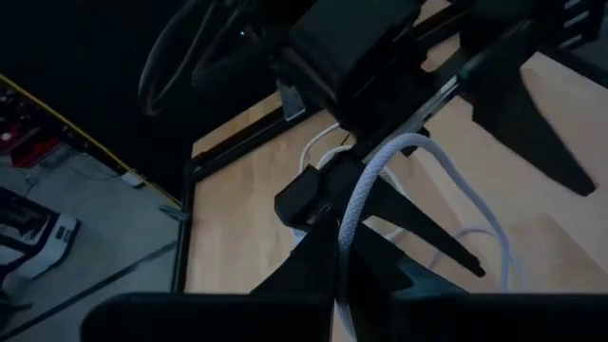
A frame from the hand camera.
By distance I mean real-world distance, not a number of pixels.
distance from point (501, 282) to point (534, 14) is roughly 11.5 inches
The depth of point (359, 45) is 5.1 inches.
The distance between the camera and point (430, 275) comes out to 2.5 inches.
